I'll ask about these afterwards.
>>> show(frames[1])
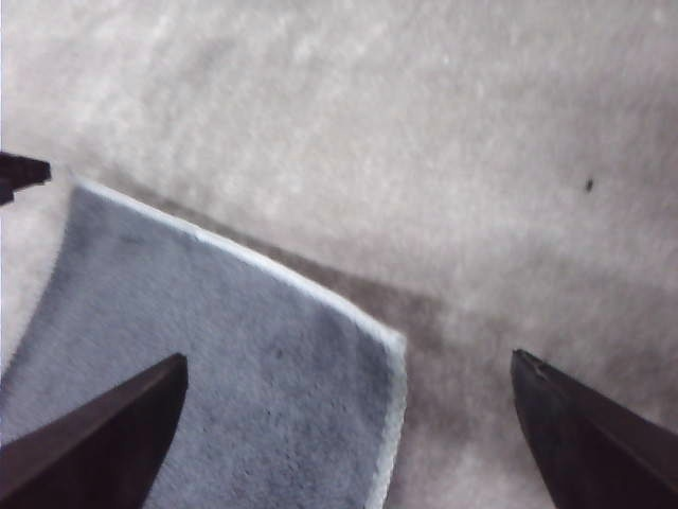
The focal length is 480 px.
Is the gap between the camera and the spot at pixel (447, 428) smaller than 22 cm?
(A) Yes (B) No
A
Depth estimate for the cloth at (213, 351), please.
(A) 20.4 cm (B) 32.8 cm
A
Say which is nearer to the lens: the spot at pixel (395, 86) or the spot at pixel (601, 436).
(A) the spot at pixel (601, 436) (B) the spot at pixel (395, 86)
A
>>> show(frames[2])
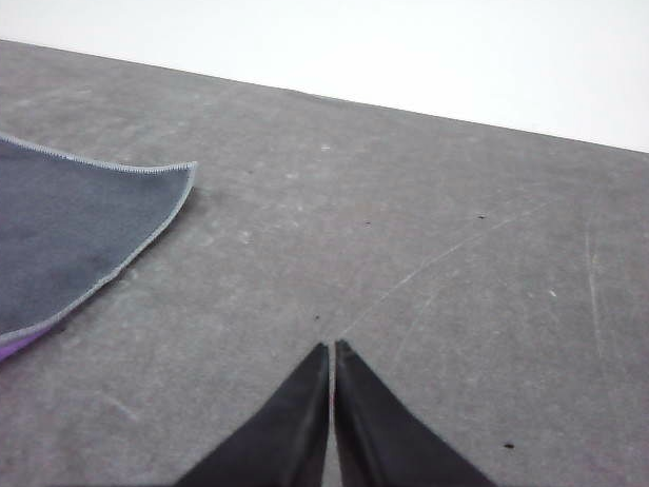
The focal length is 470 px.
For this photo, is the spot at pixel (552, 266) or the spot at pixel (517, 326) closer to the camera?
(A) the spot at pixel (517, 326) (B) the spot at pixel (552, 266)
A
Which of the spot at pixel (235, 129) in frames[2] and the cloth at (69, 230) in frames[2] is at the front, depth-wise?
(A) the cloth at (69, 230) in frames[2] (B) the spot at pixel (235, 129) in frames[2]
A
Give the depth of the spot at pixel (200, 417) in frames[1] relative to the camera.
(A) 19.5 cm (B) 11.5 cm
A
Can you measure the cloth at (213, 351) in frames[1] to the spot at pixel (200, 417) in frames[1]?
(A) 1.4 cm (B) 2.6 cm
B
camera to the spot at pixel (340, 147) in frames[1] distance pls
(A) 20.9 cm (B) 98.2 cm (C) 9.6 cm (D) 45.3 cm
A
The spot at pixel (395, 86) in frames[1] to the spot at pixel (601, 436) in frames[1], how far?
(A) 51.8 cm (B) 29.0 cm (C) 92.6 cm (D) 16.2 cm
D
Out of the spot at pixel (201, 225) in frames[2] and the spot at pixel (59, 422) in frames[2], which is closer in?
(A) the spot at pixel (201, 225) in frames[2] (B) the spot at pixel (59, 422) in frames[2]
B
